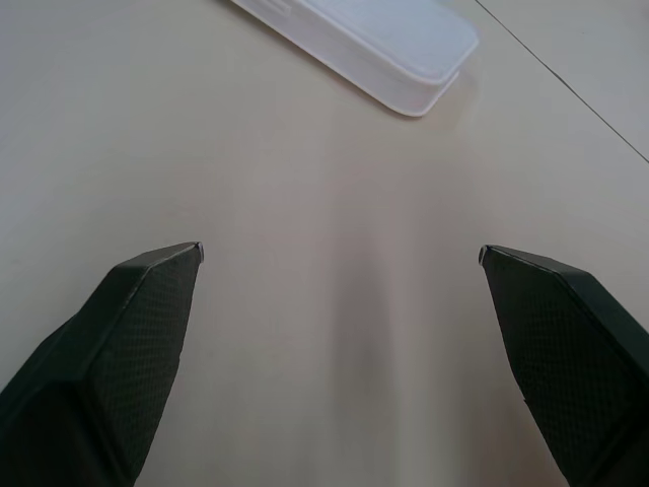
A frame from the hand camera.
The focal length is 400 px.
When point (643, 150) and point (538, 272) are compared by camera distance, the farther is point (643, 150).
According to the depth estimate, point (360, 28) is 7.2 in from the camera.
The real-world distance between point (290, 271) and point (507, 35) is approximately 9.4 in.
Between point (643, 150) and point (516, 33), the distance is 4.3 in.
